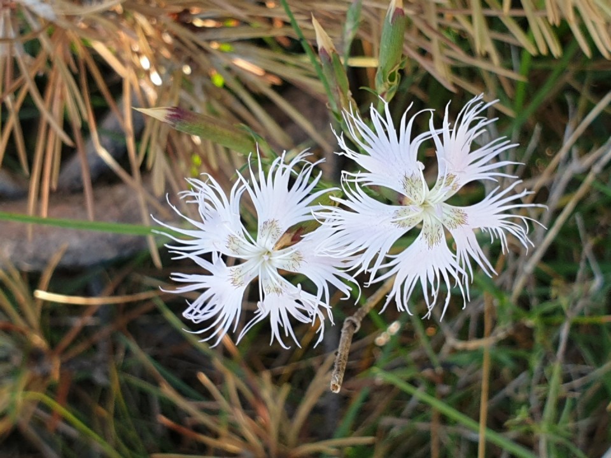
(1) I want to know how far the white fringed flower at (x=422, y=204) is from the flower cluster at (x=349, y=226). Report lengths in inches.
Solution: 0.5in
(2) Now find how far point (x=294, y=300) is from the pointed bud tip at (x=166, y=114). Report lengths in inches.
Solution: 1.5in
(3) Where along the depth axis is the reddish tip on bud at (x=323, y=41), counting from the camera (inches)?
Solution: 5.4in
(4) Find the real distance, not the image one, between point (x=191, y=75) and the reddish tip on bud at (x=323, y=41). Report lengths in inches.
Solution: 2.4in
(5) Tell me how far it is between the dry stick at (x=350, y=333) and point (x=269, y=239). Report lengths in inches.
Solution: 0.8in
